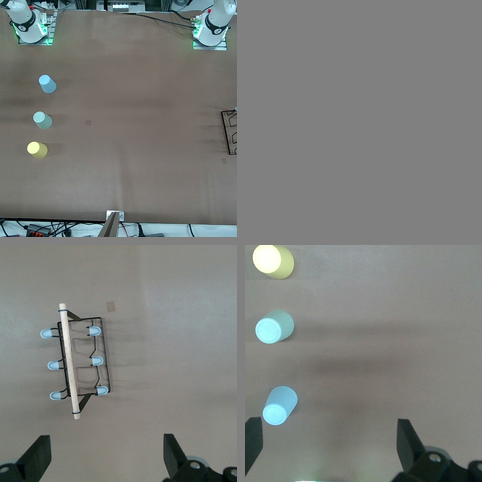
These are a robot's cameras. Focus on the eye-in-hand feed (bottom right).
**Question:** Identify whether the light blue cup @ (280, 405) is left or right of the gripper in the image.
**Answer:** Left

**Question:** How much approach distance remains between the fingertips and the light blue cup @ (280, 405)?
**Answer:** 36.0 centimeters

